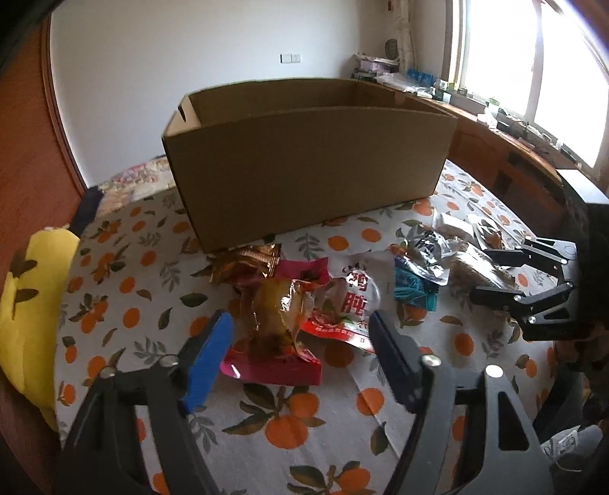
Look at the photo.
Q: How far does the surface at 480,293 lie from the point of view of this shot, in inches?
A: 6.2 inches
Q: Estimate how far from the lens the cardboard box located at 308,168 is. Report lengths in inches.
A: 7.3 inches
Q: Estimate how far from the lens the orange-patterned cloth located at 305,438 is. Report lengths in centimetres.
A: 11.3 centimetres
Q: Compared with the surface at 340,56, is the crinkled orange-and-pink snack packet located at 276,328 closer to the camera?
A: yes
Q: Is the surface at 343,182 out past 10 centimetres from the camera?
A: yes
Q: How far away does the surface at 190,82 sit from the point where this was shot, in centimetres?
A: 125.2 centimetres
